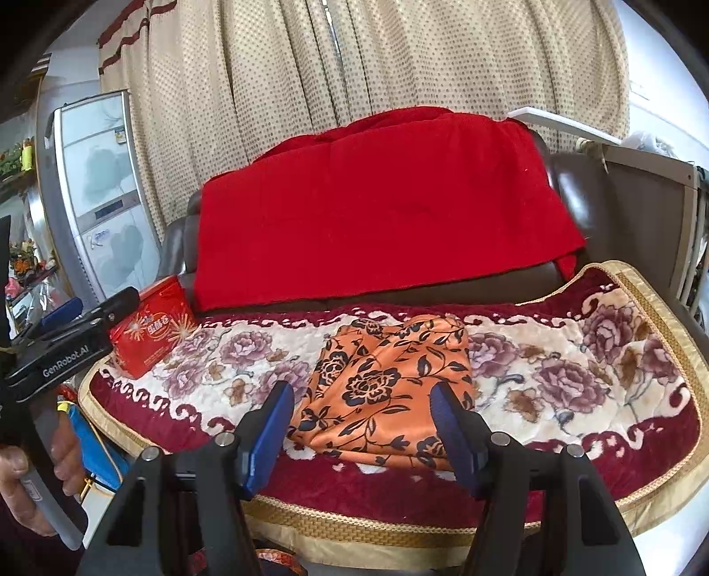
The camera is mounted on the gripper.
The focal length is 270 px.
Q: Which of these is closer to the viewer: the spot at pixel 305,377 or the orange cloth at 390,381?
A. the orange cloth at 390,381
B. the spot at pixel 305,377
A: A
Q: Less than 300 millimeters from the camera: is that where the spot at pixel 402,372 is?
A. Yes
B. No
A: B
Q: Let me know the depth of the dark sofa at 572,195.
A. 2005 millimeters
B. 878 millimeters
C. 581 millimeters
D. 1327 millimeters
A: C
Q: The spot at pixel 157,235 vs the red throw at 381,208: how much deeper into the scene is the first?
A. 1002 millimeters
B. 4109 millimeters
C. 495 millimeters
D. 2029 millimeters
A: C
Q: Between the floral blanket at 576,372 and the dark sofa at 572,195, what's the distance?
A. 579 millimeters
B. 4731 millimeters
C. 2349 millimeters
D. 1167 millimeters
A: A
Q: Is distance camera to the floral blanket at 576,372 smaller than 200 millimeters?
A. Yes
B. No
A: B
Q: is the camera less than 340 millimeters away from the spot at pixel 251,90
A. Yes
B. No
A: B
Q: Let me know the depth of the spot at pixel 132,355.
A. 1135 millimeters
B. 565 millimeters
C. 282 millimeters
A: B
